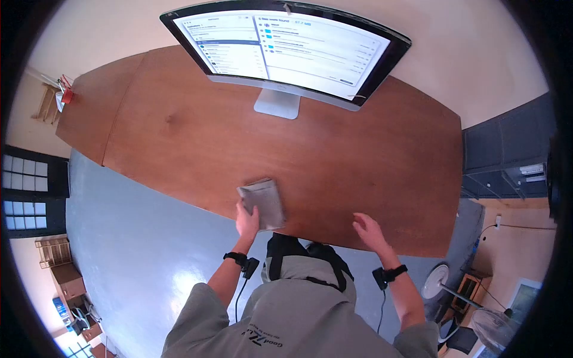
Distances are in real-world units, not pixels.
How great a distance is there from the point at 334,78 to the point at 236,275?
60.0 centimetres

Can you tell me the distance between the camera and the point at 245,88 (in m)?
0.687

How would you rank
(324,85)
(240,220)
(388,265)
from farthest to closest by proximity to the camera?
(240,220)
(324,85)
(388,265)

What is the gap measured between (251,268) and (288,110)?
1.863ft

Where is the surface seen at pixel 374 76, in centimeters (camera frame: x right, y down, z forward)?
(23.0, -25.3, 36.6)

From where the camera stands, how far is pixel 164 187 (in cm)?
70.1

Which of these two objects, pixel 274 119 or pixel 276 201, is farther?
pixel 274 119

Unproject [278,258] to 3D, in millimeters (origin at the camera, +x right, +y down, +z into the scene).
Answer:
(-11, 244, 514)

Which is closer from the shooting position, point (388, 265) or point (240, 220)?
point (388, 265)

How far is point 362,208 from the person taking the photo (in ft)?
2.045

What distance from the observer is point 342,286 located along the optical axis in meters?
0.415

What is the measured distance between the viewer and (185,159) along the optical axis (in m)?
0.703

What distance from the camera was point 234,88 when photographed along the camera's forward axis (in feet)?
2.259

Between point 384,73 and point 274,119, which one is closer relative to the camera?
point 384,73

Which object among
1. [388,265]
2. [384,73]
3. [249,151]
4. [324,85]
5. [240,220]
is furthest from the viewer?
[249,151]

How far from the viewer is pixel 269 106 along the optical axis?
678mm

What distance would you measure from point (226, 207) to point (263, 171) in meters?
0.200

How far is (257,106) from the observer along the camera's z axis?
0.682 m

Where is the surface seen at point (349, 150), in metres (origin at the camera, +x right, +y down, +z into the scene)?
(0.252, -0.100, 0.648)

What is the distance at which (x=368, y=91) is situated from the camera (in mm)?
444

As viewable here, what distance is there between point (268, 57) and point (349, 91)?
250 millimetres

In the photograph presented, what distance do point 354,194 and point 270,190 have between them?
30.8 centimetres

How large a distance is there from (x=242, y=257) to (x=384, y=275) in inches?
16.22
